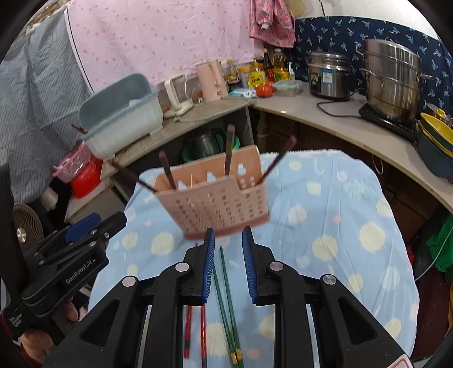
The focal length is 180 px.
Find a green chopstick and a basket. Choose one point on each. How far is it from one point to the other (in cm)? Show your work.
Green chopstick: at (222, 257), depth ≈ 31.8 cm
Basket: at (224, 203), depth ≈ 29.6 cm
Offset across the image ≈ 10.6 cm
Depth offset = 31.8 − 29.6 = 2.2 cm
Distance = √(offset across the image² + depth offset²) = √(10.6² + 2.2²) = 10.8 cm
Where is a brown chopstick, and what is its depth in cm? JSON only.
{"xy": [172, 184], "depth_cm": 25.0}
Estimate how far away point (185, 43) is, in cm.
74.4
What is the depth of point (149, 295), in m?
0.063
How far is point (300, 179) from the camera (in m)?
0.400
